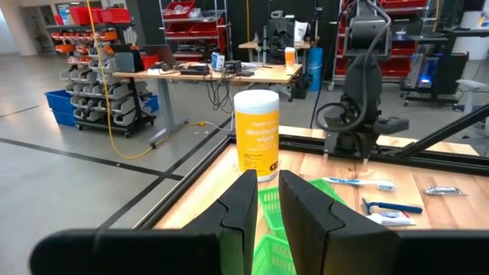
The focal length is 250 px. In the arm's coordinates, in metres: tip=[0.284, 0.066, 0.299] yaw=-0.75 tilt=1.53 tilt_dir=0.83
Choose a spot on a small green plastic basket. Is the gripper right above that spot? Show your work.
Small green plastic basket: at (269, 198)
Going straight down, the gripper lands: below the picture
Offset right in the picture ≈ 0.028 m
Offset up in the picture ≈ 0.324 m
Picture right, in the arm's axes = (cos(yaw), sin(yaw)) = (cos(-0.75), sin(-0.75)) = (0.732, -0.682)
Picture up, in the arm's axes = (-sin(yaw), cos(yaw)) = (0.682, 0.732)
Move = offset right × picture right + offset up × picture up = 0.028 × (0.732, -0.682) + 0.324 × (0.682, 0.732) = (0.241, 0.218) m
Goal = tip + move = (0.284, 0.066) + (0.241, 0.218) = (0.525, 0.284) m
Distance to move = √(0.241² + 0.218²) = 0.325 m
Lined up (within 0.02 m)? 0.325 ≥ 0.02, so no
